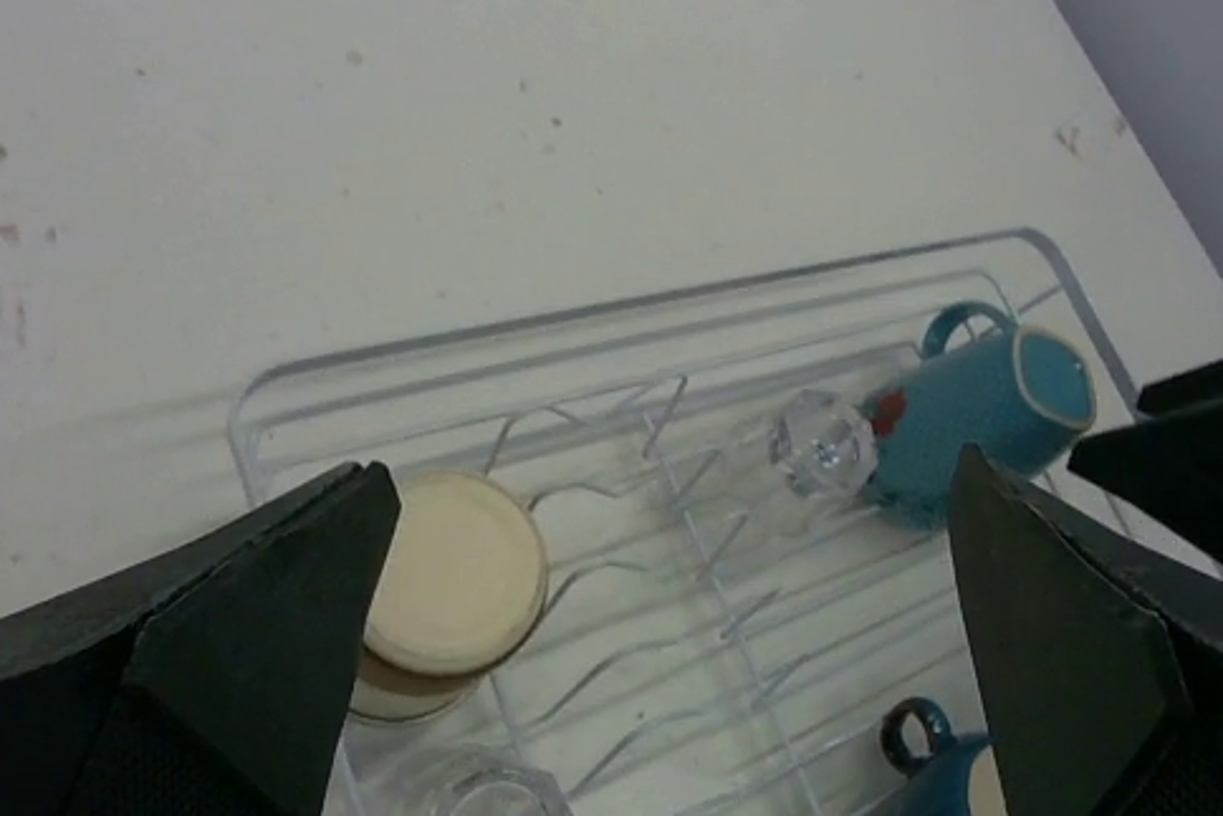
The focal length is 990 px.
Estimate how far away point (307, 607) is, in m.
0.123
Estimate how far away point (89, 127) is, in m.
0.420
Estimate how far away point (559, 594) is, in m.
0.421
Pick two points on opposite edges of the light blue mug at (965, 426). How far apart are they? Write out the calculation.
Real size ≈ 12.2 cm
Opposite edges: (889, 517), (1046, 332)
Size in pixels = √((1046 - 889)² + (517 - 332)²) = 243 px
